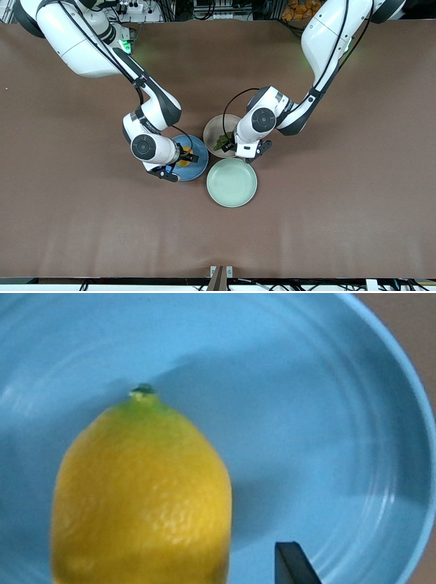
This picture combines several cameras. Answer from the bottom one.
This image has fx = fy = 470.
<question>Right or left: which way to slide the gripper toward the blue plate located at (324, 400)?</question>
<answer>Right, that's it.</answer>
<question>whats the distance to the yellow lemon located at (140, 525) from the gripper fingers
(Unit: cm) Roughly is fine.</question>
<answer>The yellow lemon located at (140, 525) is 3 cm away.</answer>
